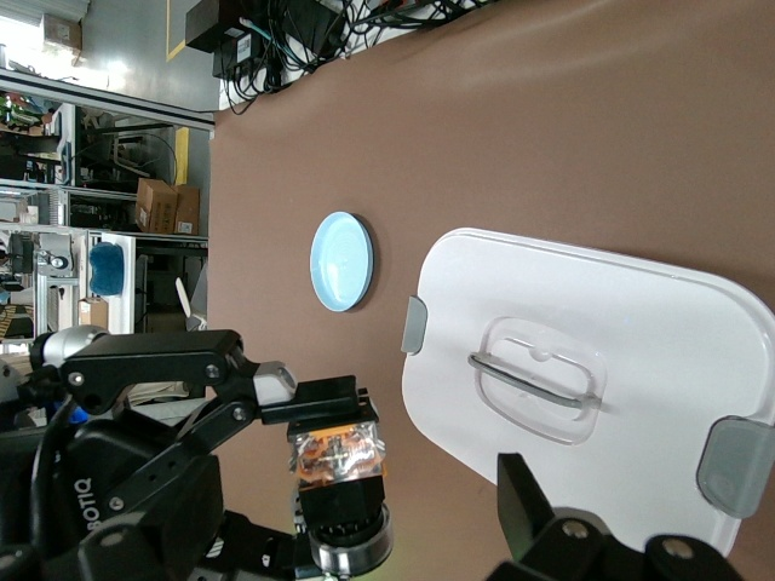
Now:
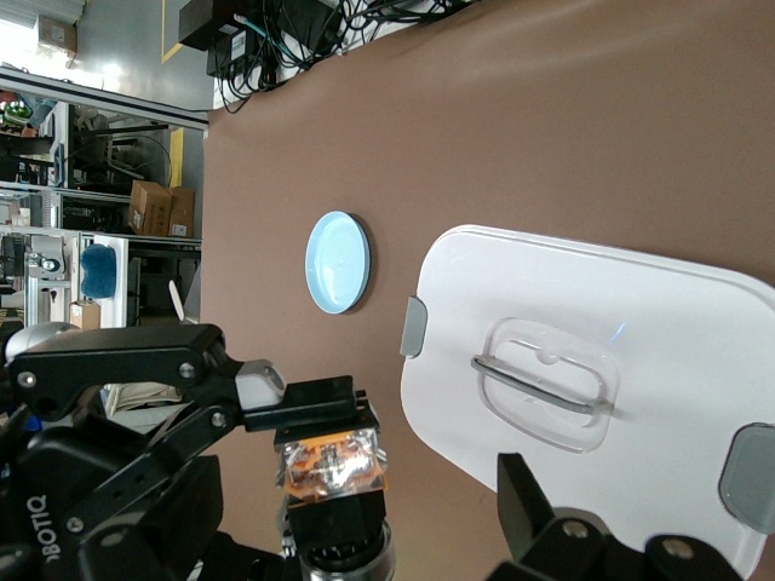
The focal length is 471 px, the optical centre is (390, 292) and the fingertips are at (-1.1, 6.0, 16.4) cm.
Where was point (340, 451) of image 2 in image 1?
[345, 441]
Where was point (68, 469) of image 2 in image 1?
[109, 455]
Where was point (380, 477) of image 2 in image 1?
[380, 464]
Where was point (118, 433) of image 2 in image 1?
[150, 426]
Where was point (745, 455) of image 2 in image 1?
[720, 446]
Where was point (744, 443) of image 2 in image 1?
[720, 435]
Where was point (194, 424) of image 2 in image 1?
[218, 417]
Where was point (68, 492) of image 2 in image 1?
[109, 475]
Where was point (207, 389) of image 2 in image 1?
[229, 387]
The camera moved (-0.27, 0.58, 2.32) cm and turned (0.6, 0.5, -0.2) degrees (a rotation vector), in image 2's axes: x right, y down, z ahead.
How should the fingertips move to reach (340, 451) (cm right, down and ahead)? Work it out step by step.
Same point in image 1: (345, 441)
Lens distortion: small
With the camera's turn undone = (345, 441) rotated by (-0.6, -0.5, 0.2) degrees = (340, 446)
Disparity in y = 446 - 451 = -5 px, too small to triangulate
Depth by eye ≈ 16.3 cm
Right of the camera = (x - centre x) * depth / focal length = (340 - 390) * 16.3 / 471 = -1.7 cm
Down from the camera = (y - centre y) * depth / focal length = (451 - 292) * 16.3 / 471 = 5.5 cm
From the fingertips = (right, down, depth) - fingertips = (-1.7, 5.5, 16.3) - (-1.1, 6.0, 16.4) = (-0.6, -0.5, -0.1) cm
Between the fingers? yes
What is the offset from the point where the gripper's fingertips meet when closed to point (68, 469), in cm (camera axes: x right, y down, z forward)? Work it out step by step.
Same point in image 1: (109, 455)
Lens distortion: small
With the camera's turn undone = (109, 455) rotated by (-0.6, -0.5, 0.2) degrees = (102, 460)
Disparity in x = 102 - 68 = 34 px
Pixels from centre = 102 - 390 = -288 px
Depth = (focal length * move right - pixels from centre * move ahead) / disparity = (471 * (-0.27) - (-288) * 2.32) / 34 = (-127.17 - (-668.16)) / 34 = 540.99 / 34 = 15.9 cm
Right of the camera ≈ -11.0 cm
Down from the camera ≈ 6.1 cm
From the fingertips = (right, down, depth) - fingertips = (-11.0, 6.1, 15.9) - (-1.1, 6.0, 16.4) = (-9.9, 0.1, -0.5) cm
Between the fingers? no
